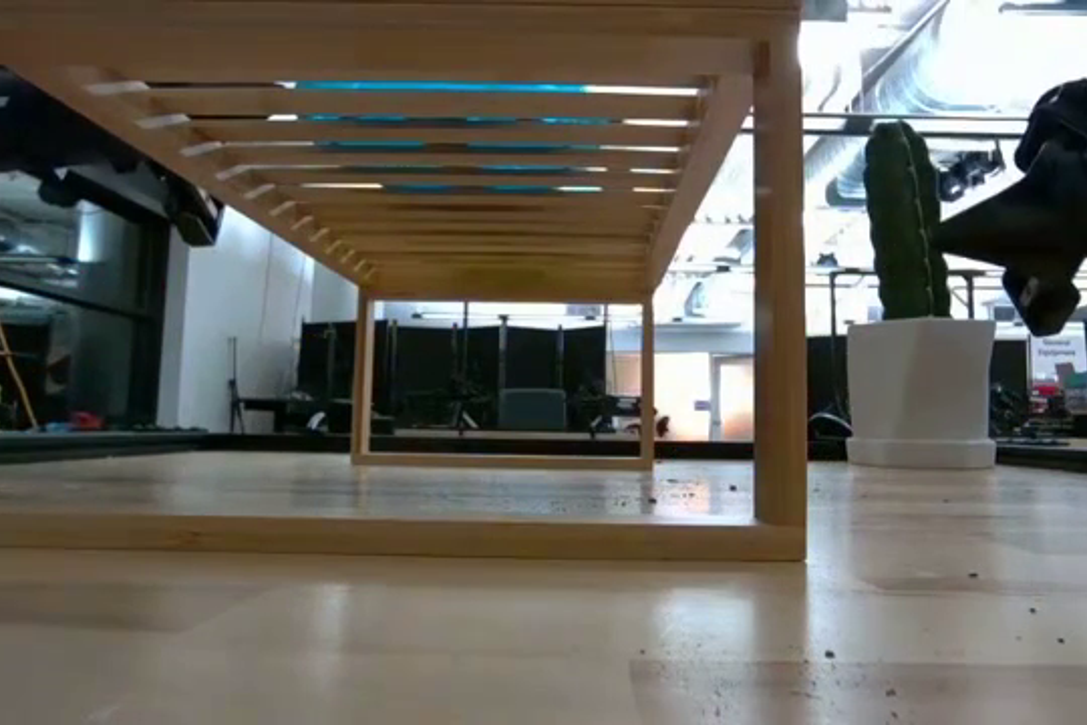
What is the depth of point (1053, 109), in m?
0.405
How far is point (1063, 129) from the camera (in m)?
0.406
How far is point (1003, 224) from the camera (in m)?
0.381
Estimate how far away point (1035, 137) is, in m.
0.428
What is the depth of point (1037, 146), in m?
0.430
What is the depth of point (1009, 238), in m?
0.381
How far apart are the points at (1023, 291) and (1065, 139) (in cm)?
10.2
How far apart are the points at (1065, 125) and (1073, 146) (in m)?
0.013
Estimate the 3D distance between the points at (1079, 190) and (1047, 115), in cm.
8.7
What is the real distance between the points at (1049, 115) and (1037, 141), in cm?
2.1
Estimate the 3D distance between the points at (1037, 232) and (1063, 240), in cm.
1.5
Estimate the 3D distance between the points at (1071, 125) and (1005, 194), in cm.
6.7
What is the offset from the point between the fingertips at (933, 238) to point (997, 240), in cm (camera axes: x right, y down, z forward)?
2.8, 0.5, -1.9
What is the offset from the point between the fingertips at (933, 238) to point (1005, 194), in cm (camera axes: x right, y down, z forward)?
3.5, -2.3, -1.5
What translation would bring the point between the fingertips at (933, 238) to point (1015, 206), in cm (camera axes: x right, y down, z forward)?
3.9, -1.6, -1.7
